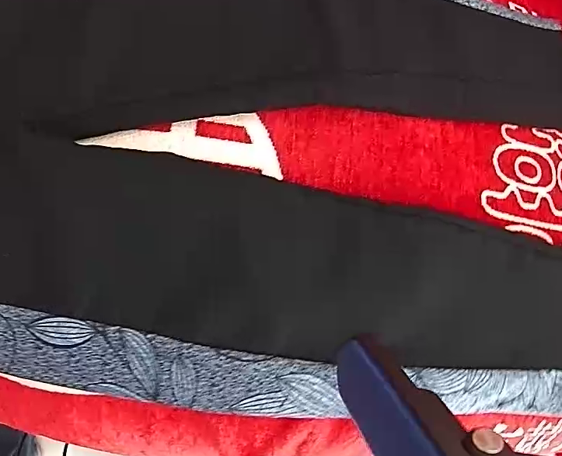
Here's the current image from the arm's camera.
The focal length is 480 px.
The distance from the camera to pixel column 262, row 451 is 33.3 cm.
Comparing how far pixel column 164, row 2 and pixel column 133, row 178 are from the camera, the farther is pixel column 164, row 2.
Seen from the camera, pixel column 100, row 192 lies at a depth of 29.3 cm.
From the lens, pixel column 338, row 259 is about 32.2 cm away.
